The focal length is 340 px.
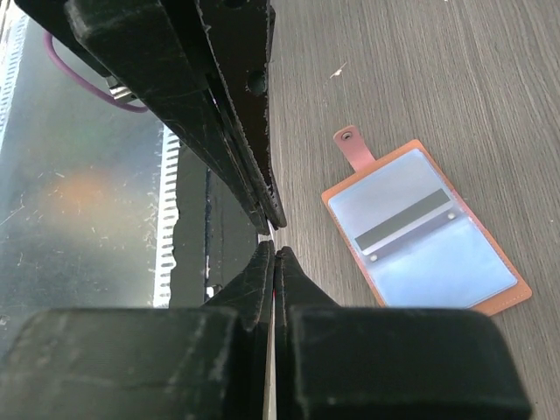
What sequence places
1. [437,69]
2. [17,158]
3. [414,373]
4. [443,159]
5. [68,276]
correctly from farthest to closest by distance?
[17,158] > [68,276] > [437,69] > [443,159] > [414,373]

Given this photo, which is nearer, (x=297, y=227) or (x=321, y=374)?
(x=321, y=374)

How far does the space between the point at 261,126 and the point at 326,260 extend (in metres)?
0.211

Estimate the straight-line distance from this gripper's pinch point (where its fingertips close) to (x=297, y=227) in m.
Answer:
0.189

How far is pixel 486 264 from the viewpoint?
0.264 m

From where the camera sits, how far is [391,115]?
1.089ft

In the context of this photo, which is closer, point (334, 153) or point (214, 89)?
point (214, 89)

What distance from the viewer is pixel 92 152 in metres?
0.479

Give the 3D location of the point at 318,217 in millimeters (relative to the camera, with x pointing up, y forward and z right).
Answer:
(-8, 333, 36)

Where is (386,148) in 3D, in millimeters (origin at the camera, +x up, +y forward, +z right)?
(58, 325, 100)

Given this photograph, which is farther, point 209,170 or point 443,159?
point 209,170

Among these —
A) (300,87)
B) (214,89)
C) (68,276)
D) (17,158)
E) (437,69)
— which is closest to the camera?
(214,89)

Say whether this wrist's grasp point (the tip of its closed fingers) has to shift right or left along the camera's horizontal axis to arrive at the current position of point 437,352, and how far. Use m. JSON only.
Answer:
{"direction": "right", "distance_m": 0.017}

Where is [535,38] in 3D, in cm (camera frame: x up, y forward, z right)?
(15.2, 30.1, 22.5)

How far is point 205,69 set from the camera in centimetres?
10.5

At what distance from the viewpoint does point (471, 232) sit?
27.3 cm

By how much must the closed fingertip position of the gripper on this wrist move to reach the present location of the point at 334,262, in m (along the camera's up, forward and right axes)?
(-0.031, 0.166, 0.052)

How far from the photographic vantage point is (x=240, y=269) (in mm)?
349

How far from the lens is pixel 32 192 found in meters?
0.505

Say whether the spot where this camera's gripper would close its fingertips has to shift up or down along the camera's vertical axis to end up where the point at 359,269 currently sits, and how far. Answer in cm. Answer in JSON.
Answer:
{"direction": "down", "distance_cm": 3.6}

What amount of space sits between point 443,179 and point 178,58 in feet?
0.863

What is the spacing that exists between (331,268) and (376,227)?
56 millimetres

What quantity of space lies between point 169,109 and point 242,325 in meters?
0.088

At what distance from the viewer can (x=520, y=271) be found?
0.857ft

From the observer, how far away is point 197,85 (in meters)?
0.107

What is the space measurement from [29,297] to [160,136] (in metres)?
0.277

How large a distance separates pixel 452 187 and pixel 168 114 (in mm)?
258
